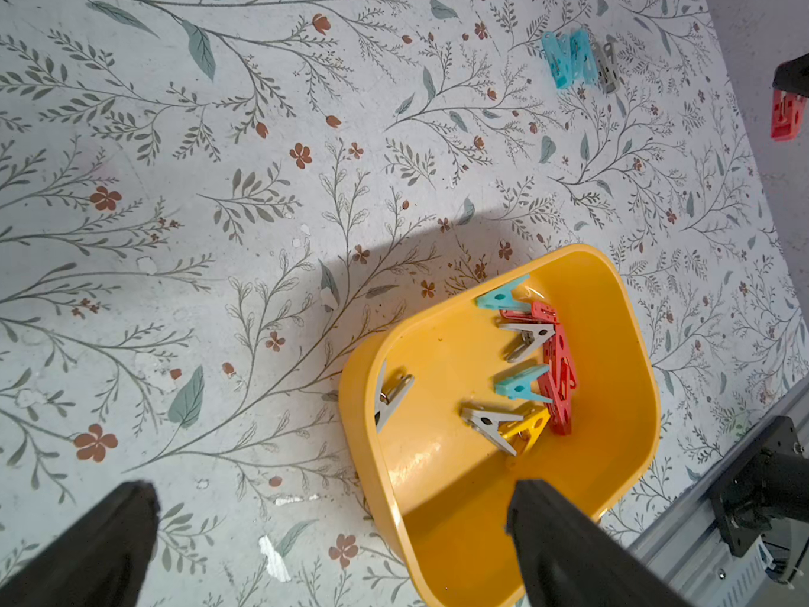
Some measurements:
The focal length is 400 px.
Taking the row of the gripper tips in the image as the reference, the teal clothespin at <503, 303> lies above it.
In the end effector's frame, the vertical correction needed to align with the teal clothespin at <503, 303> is 8 centimeters down.
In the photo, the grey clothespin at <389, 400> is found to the right of the gripper.
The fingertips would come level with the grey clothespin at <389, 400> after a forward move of 15 centimeters.
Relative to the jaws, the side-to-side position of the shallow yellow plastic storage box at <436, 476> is 6 centimeters to the right.
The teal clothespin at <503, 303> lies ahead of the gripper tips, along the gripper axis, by 23 centimeters.
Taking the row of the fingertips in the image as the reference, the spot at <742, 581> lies below it.
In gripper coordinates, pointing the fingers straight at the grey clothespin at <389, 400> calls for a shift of 3 centimeters to the right and 11 centimeters down.
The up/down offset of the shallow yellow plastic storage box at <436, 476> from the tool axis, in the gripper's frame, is 16 centimeters down.
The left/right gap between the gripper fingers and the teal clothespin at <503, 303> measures 13 centimeters to the right.
